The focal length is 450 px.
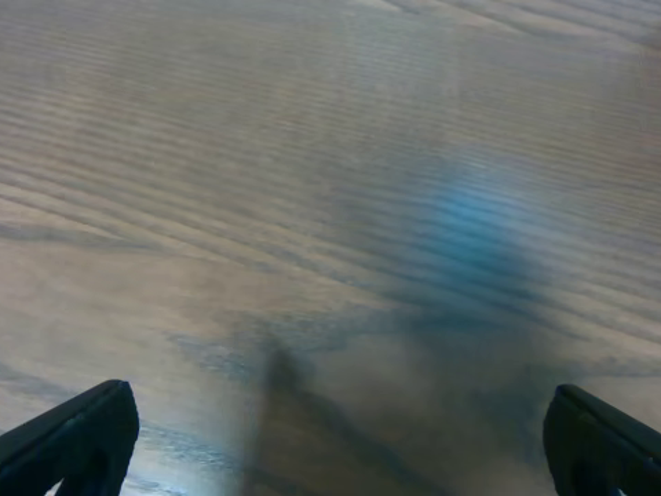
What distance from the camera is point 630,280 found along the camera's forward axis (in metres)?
0.19

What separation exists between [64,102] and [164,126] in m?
0.06

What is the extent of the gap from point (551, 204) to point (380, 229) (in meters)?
0.08

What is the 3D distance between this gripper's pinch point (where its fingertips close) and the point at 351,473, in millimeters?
81

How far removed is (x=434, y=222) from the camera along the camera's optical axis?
0.20 metres

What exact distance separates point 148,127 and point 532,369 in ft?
0.69

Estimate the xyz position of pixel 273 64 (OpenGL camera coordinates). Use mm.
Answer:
(-31, 101, -247)

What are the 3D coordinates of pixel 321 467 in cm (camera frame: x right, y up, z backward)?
(-0.3, -7.9, -16.1)

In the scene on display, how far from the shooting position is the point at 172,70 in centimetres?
24.4

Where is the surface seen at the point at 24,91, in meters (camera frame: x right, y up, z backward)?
(-0.162, 0.083, -0.237)

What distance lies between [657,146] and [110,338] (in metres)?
0.28

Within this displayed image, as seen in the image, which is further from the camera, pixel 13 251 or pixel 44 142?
pixel 44 142

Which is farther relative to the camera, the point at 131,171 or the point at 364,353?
the point at 131,171

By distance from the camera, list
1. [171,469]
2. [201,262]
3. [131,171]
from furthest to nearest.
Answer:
[131,171] → [201,262] → [171,469]

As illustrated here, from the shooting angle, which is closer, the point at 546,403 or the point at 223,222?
the point at 546,403

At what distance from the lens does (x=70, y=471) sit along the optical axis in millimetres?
76

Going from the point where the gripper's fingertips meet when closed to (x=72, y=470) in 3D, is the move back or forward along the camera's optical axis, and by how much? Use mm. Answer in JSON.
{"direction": "back", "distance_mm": 19}

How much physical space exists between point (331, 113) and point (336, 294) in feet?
0.32

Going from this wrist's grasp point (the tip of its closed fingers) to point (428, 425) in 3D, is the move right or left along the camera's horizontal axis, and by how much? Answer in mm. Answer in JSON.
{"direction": "right", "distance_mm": 36}

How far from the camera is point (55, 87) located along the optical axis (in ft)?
0.78

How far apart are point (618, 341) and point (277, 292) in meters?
0.14

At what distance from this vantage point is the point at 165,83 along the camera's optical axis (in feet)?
0.79

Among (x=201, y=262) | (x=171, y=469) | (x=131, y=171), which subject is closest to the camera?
(x=171, y=469)

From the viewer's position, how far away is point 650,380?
0.572 feet

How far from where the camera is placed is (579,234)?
20.2 centimetres

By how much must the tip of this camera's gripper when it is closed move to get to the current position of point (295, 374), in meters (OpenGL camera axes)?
(-0.014, -0.016, -0.080)

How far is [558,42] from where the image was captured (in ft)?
0.84
